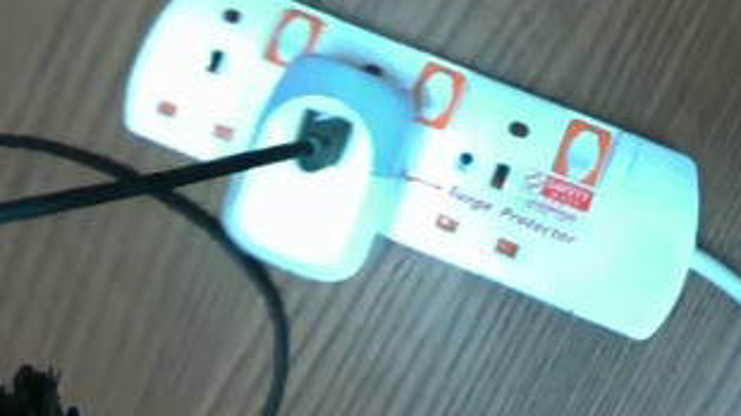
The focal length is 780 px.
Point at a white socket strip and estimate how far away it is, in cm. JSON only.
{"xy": [543, 199], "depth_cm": 26.5}
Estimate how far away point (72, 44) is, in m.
0.31
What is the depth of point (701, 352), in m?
0.29
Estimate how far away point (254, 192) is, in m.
0.24
